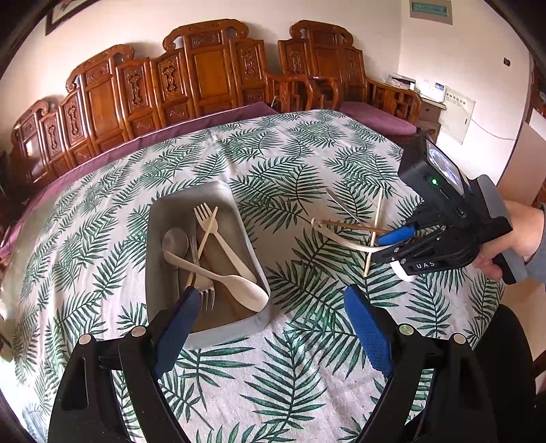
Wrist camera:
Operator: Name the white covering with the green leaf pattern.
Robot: A tablecloth
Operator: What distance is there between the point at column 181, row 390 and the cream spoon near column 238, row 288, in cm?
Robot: 13.5 cm
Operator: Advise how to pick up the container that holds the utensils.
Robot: Grip it firmly by its sides and keep it level so that nothing inside slides out.
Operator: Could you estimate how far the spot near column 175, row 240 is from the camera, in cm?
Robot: 26.7 cm
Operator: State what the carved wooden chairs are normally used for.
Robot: They are normally used for people to sit on.
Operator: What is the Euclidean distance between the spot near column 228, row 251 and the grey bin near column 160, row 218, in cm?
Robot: 11.6 cm
